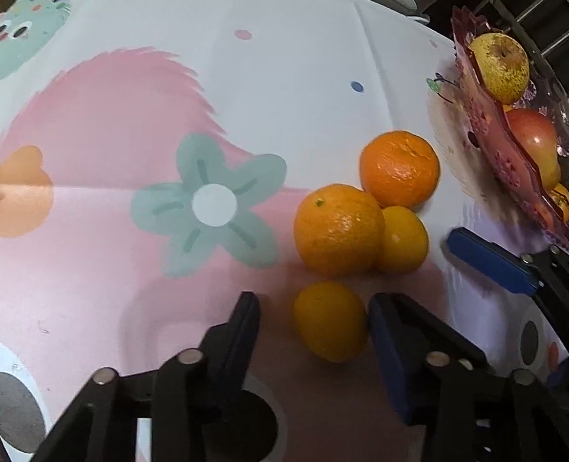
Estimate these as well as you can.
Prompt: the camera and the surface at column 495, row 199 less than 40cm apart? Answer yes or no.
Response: Yes

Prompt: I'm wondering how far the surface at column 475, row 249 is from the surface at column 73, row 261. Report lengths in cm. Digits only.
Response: 20

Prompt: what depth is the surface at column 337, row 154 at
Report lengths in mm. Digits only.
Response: 172

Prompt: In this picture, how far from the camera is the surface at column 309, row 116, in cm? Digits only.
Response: 17

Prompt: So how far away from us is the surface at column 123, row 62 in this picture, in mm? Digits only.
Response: 145

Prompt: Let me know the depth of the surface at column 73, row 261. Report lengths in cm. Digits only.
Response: 11

